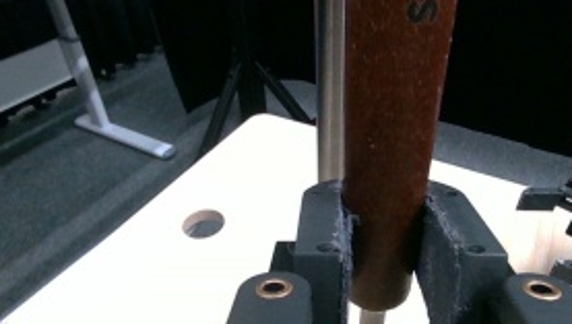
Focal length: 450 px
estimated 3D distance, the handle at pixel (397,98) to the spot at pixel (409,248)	3.6 centimetres
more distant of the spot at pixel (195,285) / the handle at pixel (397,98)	the spot at pixel (195,285)
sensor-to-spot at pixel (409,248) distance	9.5 centimetres
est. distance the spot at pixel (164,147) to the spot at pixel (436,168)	156.2 centimetres
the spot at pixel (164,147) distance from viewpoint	200.1 centimetres
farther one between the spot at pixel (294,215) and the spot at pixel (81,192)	the spot at pixel (81,192)
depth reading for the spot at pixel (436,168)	62.2 centimetres
